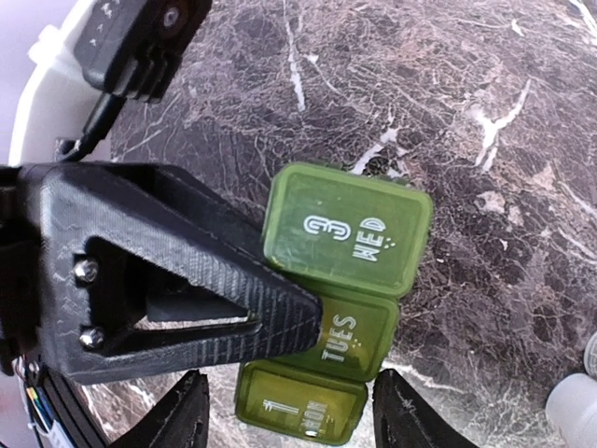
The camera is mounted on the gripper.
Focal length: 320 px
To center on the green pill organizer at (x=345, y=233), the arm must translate right.
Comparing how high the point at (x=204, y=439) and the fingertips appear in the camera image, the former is lower.
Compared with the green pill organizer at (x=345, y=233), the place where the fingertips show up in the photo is lower.
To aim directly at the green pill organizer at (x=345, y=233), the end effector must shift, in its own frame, up.
